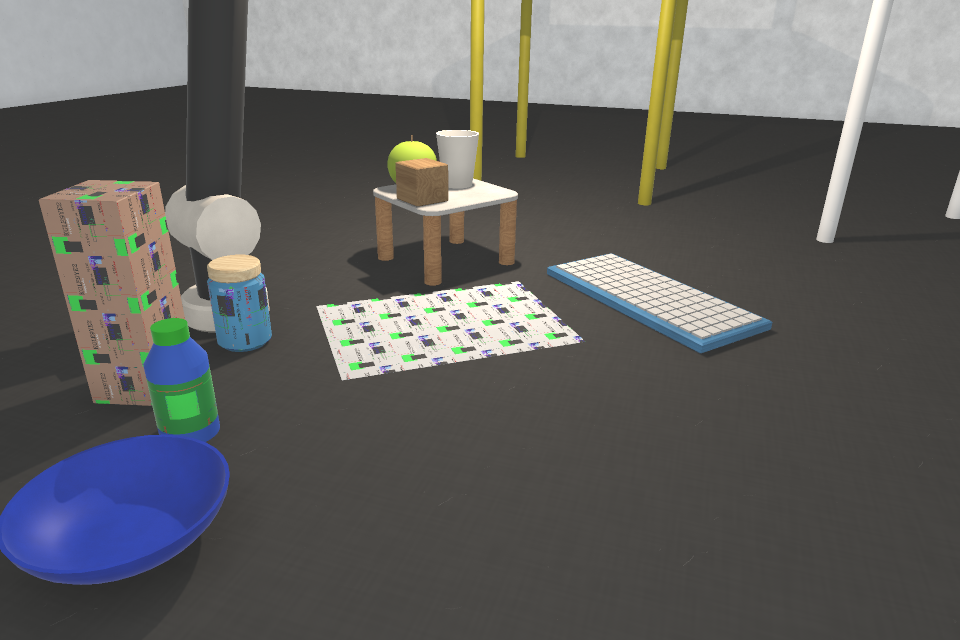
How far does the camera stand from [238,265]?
0.75 m

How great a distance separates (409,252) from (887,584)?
2.651ft

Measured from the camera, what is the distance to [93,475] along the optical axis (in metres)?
0.53

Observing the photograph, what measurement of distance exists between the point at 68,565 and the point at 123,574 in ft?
0.22

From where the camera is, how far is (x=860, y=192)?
60.16 inches

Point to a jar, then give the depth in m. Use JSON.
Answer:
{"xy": [239, 302], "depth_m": 0.744}

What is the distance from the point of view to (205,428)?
2.001 ft

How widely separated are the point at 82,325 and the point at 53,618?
29.2 cm

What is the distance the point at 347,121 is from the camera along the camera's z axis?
7.793 ft

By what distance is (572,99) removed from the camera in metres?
2.88

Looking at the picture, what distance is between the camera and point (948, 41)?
2379 mm

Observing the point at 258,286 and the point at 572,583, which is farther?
the point at 258,286

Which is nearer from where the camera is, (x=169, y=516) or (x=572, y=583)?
(x=572, y=583)

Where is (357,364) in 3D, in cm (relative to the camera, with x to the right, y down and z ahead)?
(-13.9, 5.0, 75.2)

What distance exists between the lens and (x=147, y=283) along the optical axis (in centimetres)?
63.2

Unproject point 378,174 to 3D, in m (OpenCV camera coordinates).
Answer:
(-0.248, -0.355, 1.620)

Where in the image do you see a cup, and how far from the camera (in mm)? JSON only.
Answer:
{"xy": [458, 155], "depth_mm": 1013}

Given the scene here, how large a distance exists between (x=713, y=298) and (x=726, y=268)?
178mm

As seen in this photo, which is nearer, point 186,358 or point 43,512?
point 43,512
